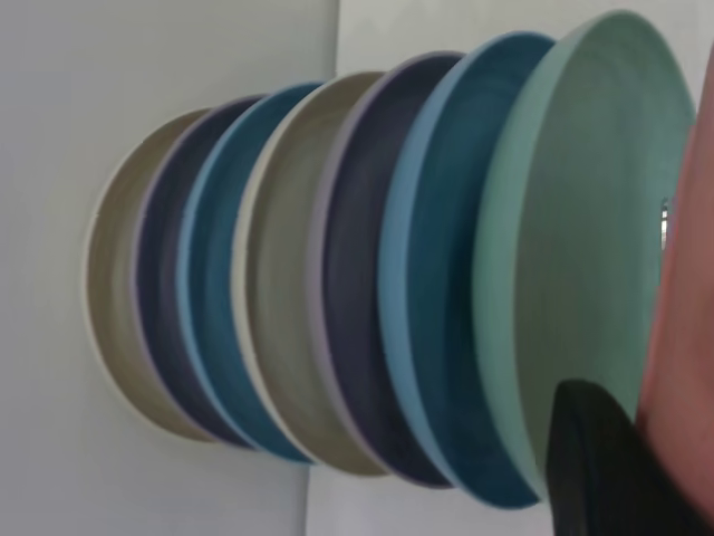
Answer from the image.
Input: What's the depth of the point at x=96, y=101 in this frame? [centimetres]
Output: 35.7
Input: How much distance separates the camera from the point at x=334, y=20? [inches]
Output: 19.4
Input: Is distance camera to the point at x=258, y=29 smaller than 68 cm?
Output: yes
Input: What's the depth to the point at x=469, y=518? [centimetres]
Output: 43.3
